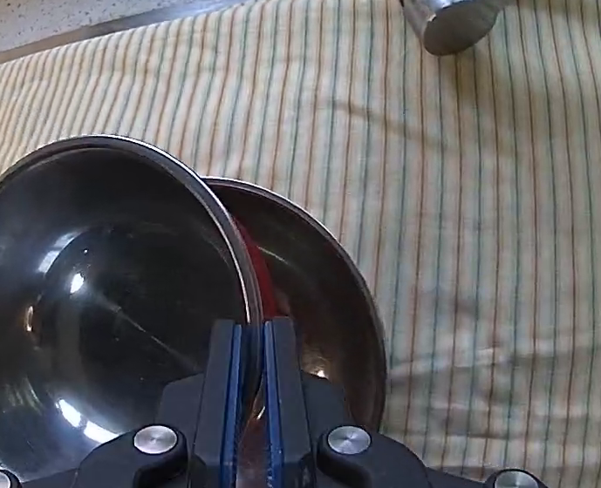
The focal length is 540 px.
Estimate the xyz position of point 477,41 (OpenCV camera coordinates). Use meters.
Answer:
(0.094, -0.103, 0.258)

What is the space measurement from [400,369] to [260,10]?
0.722ft

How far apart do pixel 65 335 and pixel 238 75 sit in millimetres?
188

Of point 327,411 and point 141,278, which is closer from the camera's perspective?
point 327,411

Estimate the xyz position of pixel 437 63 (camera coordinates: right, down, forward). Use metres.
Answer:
(0.073, -0.093, 0.266)

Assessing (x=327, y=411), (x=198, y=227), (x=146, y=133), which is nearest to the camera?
(x=327, y=411)

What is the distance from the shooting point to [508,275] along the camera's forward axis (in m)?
0.23

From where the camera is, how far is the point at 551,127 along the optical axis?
9.52 inches

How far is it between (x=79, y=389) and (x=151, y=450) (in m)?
0.10

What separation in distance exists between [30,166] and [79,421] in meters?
0.09

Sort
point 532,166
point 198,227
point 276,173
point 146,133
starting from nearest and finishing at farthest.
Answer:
point 198,227, point 532,166, point 276,173, point 146,133

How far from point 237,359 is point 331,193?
0.17 m

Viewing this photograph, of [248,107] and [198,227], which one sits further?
[248,107]

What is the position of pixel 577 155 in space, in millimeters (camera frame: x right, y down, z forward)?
(135, -40, 236)

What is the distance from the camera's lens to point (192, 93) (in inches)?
11.93

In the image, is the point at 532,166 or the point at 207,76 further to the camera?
the point at 207,76

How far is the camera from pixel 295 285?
184 mm

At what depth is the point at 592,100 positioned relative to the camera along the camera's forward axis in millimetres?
238

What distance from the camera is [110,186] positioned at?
15.9cm

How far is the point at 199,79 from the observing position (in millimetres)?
306

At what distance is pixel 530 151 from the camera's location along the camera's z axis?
0.795 ft

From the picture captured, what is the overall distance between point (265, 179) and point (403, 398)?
127mm

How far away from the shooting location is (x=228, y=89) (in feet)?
0.97
